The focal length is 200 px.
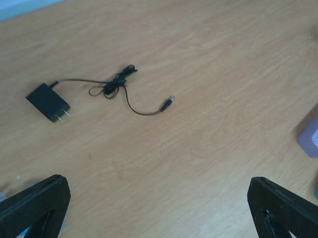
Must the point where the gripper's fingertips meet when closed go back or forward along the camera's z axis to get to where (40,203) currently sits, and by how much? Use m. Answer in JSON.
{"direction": "back", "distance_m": 0.022}

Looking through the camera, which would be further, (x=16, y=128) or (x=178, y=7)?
(x=178, y=7)

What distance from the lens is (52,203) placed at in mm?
82

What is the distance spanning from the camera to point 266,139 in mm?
364

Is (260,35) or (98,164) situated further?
(260,35)

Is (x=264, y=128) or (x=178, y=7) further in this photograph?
(x=178, y=7)

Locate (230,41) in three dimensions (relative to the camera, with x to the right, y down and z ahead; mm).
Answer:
(153, -158, 402)

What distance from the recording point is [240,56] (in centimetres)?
39.8

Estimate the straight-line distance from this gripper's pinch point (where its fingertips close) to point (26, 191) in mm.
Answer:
56

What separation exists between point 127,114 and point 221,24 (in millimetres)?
282

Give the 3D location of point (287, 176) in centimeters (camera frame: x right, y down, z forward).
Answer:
(23.8, 10.9, 35.4)

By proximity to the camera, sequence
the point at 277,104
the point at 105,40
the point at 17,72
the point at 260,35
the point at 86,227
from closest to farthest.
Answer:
1. the point at 86,227
2. the point at 17,72
3. the point at 105,40
4. the point at 277,104
5. the point at 260,35

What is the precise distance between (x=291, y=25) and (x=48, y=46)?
0.520 metres

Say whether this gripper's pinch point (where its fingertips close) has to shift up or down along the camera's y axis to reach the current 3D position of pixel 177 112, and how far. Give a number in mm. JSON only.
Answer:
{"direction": "up", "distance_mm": 44}

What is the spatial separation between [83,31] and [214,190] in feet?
1.174

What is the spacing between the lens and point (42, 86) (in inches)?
11.20

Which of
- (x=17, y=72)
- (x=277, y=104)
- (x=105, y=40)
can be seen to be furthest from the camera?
(x=277, y=104)

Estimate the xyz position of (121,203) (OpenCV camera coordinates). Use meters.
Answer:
(-0.053, 0.129, 0.292)

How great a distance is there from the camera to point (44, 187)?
78 millimetres

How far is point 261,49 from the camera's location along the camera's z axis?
0.413 metres

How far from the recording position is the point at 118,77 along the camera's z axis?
32.5 cm

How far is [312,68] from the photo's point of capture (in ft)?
1.404

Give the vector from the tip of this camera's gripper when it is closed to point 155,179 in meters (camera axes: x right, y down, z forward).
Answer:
(-0.004, 0.064, 0.214)

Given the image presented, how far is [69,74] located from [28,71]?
63 mm

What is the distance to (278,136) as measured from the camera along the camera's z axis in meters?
0.370

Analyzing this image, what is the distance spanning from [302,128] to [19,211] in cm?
46.6

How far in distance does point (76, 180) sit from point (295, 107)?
433mm
